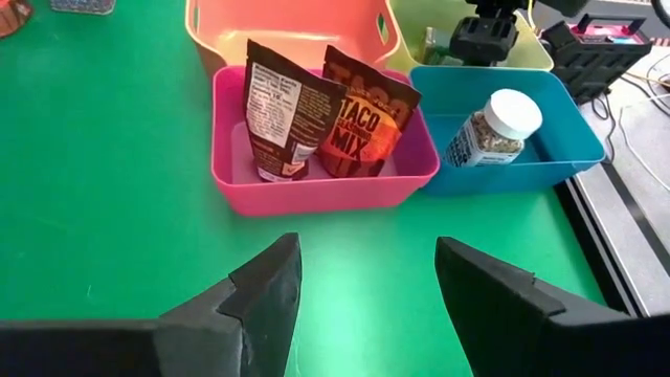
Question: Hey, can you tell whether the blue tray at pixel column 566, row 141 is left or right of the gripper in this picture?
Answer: right

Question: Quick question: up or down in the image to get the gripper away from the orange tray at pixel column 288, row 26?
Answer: down

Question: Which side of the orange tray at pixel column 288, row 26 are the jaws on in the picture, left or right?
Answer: right

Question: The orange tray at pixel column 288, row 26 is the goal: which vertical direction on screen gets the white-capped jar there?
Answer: up

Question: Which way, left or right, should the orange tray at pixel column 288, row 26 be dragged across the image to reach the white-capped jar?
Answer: right

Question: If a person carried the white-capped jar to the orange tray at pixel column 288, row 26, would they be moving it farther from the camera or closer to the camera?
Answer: farther

